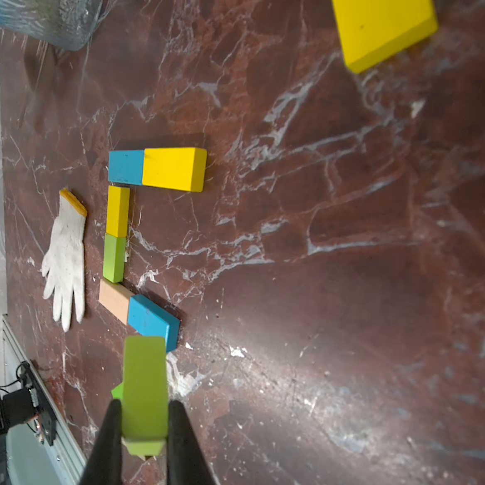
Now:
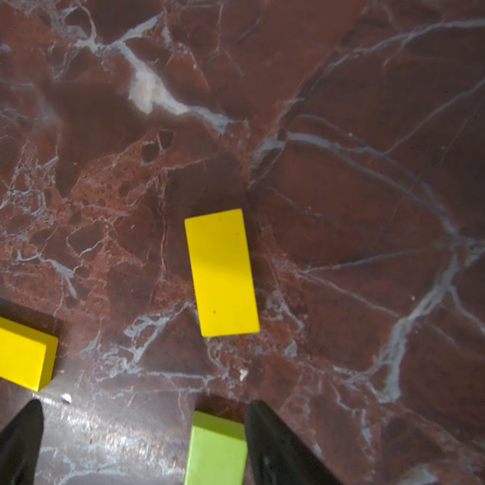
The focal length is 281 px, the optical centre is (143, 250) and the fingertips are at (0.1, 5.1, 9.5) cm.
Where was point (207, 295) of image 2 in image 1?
[351, 10]
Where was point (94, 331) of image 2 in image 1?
[236, 131]
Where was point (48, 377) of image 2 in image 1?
[199, 183]
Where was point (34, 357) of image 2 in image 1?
[186, 160]
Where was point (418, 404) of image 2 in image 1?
out of view
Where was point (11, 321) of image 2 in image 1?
[172, 147]
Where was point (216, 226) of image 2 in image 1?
out of view
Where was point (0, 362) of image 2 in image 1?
[164, 175]
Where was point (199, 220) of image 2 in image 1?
out of view
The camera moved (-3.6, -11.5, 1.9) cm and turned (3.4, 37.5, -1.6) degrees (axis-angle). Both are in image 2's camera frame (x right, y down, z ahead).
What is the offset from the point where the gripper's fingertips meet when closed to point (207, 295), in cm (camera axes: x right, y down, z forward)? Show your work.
In image 1: (351, 10)
Lens distortion: small, but non-square pixels can throw off triangulation
Depth ≈ 15.1 cm
Right of the camera ≈ 3.4 cm
Down from the camera ≈ 2.2 cm
From the fingertips = (right, down, depth) - fingertips = (3.4, 2.2, 15.1) - (0.1, 5.1, 9.5) = (3.3, -2.9, 5.6) cm
Would closing now pinch that exact spot? no
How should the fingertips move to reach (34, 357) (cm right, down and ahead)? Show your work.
In image 1: (186, 160)
Lens distortion: small, but non-square pixels can throw off triangulation
Depth ≈ 17.7 cm
Right of the camera ≈ -6.9 cm
Down from the camera ≈ 6.2 cm
From the fingertips = (right, down, depth) - fingertips = (-6.9, 6.2, 17.7) - (0.1, 5.1, 9.5) = (-7.0, 1.1, 8.2) cm
Would closing now pinch that exact spot? no
